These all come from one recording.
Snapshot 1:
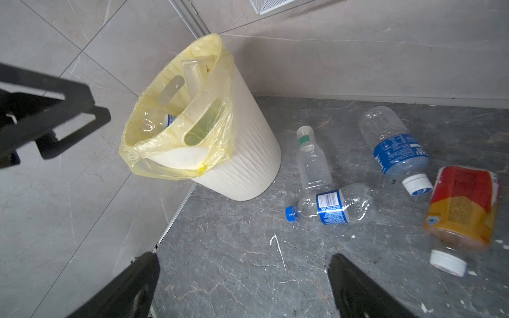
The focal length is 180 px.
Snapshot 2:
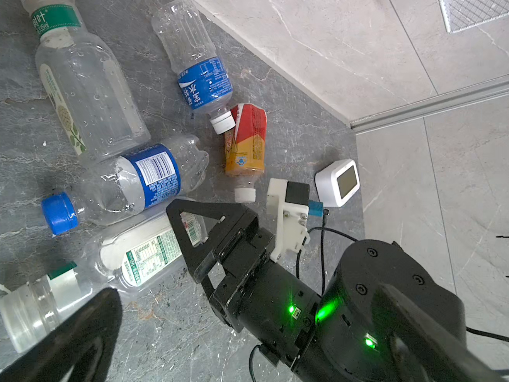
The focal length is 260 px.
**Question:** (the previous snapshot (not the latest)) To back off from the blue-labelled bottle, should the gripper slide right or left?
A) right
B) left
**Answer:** B

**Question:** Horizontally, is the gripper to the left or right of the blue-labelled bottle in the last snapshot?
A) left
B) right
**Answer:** B

